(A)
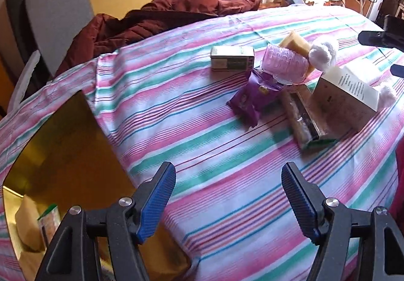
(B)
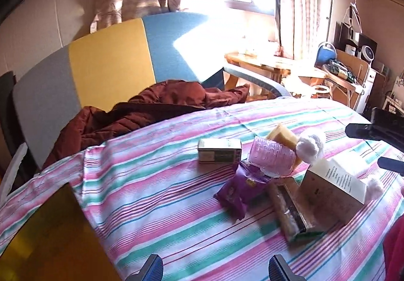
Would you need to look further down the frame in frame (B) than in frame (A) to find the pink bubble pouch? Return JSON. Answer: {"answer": "yes"}
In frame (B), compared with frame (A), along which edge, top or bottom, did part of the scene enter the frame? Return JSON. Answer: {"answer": "top"}
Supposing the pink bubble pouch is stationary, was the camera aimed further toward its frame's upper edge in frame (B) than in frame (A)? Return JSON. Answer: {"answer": "yes"}
